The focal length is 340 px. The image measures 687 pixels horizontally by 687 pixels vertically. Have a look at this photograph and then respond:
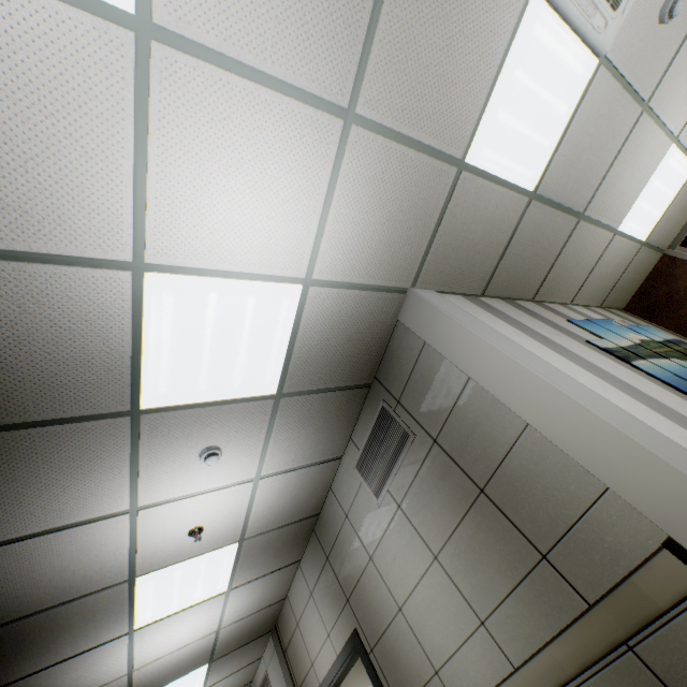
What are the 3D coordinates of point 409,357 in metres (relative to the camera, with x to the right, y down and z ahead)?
(0.57, 0.13, 2.97)

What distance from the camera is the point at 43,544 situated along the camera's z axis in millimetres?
2439

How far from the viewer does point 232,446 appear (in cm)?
286

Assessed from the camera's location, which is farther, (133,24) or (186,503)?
(186,503)

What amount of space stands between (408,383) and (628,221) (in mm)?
3677

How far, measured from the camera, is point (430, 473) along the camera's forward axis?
2.80 metres

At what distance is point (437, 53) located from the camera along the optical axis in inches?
77.9

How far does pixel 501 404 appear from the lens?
2281mm

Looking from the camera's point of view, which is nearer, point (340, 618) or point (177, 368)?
point (177, 368)

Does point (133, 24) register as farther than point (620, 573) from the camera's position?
No

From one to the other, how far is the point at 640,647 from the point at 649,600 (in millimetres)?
300

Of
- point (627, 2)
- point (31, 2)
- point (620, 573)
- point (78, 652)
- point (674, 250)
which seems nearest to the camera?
point (31, 2)

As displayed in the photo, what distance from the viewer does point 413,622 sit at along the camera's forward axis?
3.00 m

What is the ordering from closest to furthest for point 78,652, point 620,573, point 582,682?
1. point 620,573
2. point 582,682
3. point 78,652

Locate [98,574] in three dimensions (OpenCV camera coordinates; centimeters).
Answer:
(-206, 194, 288)

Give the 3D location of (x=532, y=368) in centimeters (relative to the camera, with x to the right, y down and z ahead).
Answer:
(116, 15, 210)

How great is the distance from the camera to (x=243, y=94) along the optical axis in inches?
64.2

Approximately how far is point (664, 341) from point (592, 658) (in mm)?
3925

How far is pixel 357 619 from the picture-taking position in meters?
3.68

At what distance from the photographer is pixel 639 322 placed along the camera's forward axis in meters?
5.13

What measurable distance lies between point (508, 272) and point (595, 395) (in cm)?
183

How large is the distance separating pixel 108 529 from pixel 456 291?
3536 millimetres

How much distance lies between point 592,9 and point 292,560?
6.08m
